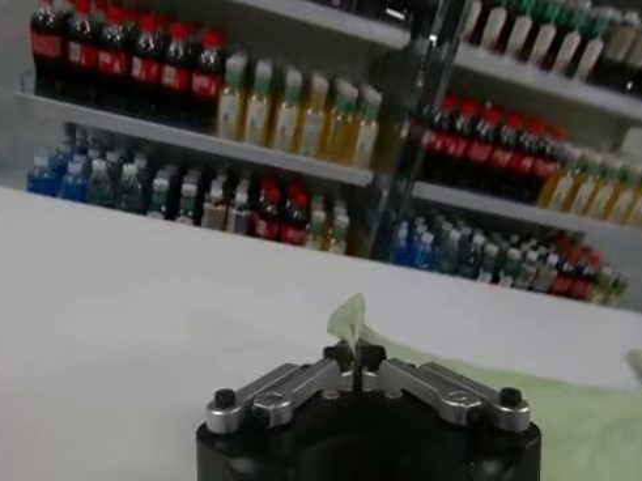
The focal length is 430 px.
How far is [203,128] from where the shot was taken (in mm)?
1094

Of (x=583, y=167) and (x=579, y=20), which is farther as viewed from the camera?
(x=583, y=167)

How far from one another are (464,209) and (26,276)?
1.381 meters

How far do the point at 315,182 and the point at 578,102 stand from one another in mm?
994

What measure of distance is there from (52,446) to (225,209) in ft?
3.237

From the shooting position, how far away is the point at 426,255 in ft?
4.202

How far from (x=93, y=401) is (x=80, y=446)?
28mm

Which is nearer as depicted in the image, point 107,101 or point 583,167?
point 107,101

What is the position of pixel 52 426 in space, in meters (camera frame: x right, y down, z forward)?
(-0.141, 0.098, 0.225)

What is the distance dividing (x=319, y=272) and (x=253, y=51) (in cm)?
109.8

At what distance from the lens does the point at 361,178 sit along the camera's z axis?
116.3 cm

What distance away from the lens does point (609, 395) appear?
354 millimetres

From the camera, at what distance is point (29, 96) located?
1.019m

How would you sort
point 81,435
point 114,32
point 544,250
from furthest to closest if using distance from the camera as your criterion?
point 544,250 > point 114,32 > point 81,435

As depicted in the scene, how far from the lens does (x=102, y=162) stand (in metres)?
1.109

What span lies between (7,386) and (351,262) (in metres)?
0.314

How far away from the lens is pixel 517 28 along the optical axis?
1112mm

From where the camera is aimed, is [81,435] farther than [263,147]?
No

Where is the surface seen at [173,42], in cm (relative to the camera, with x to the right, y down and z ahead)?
(-35.4, -47.4, 103.1)

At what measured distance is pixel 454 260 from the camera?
130.2cm

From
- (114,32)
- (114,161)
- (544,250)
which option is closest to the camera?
(114,32)

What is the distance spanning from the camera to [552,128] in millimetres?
1243

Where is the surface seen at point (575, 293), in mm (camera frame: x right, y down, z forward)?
(849, 176, 1402)
